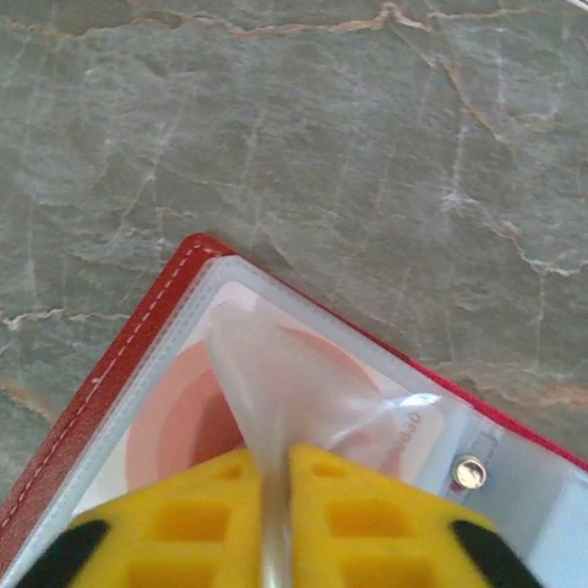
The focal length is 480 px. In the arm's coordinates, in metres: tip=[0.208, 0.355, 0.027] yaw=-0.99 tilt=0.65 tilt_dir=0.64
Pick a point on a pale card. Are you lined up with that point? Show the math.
Pale card: pixel (169, 423)
Spot straight below the gripper: (282, 460)
Gap right in the picture ~ -0.025 m
Gap up in the picture ~ 0.008 m
Picture right, in the arm's axes = (cos(yaw), sin(yaw)) = (cos(-0.99), sin(-0.99)) = (0.549, -0.836)
Picture up, in the arm's axes = (-sin(yaw), cos(yaw)) = (0.836, 0.549)
Move = gap right * picture right + gap up * picture up = -0.025 * (0.549, -0.836) + 0.008 * (0.836, 0.549) = (-0.007, 0.025) m
Goal = tip + move = (0.208, 0.355) + (-0.007, 0.025) = (0.201, 0.380) m
Distance to move = sqrt((-0.007)**2 + 0.025**2) = 0.026 m
Lined up (within 0.02 m)? 0.026 >= 0.02, so no
